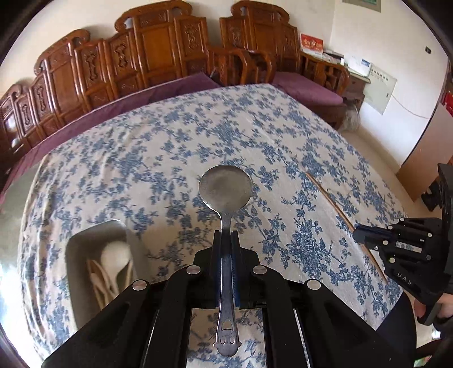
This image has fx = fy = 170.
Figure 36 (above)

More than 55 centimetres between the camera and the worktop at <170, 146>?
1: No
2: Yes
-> 1
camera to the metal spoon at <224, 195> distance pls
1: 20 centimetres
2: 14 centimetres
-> 2
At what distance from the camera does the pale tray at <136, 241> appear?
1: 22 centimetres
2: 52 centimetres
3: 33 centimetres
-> 1
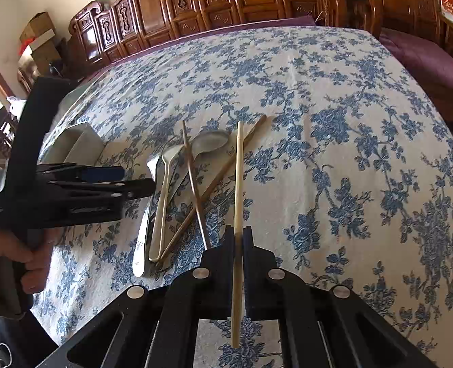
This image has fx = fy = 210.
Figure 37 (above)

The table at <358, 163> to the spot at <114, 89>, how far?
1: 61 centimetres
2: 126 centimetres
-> 1
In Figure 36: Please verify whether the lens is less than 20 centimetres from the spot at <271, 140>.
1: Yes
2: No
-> 2
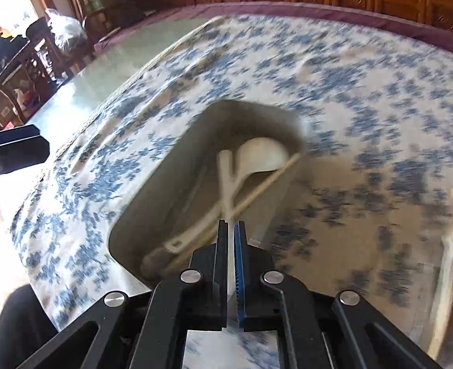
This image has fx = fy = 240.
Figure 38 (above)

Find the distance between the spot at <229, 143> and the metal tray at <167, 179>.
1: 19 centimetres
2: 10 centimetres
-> 2
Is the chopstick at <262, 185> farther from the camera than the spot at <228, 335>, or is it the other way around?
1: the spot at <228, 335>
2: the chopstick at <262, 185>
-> 2
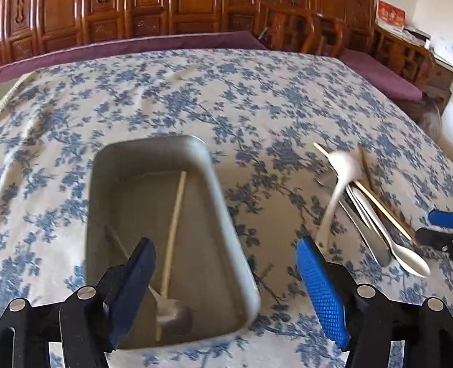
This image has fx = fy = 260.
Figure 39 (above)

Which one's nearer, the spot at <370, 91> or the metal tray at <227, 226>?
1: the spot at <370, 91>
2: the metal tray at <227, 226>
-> 2
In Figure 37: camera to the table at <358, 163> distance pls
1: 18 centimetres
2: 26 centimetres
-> 1
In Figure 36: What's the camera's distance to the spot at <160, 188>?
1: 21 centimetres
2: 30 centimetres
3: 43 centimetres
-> 2
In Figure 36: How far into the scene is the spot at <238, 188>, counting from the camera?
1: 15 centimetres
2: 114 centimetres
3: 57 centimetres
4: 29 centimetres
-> 1
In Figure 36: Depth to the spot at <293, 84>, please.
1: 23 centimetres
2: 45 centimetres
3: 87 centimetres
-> 3
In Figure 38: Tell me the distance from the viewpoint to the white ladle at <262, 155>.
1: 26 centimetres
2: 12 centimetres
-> 1
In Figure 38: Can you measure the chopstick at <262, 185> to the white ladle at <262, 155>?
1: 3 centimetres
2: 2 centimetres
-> 1
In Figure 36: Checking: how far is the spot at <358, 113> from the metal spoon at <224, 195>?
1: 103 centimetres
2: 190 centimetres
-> 2
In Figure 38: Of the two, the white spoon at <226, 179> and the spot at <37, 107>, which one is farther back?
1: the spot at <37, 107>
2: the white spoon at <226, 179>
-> 1
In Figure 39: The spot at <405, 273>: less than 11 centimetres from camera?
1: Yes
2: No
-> 2
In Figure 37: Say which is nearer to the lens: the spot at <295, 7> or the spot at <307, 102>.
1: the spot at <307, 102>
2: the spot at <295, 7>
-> 1
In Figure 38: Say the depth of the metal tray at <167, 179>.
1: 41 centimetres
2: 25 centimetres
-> 2
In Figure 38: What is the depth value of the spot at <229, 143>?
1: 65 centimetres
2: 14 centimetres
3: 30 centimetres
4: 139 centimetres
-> 3
